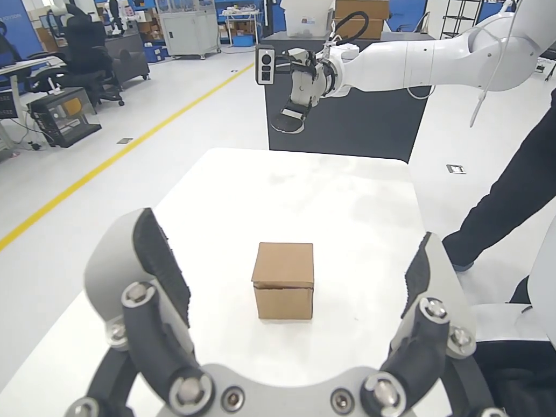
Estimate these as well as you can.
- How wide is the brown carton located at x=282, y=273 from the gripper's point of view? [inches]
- Approx. 3.1 inches
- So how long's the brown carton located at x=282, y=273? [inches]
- Approx. 4.5 inches
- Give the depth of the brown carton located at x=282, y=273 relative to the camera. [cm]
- Approx. 34.5 centimetres
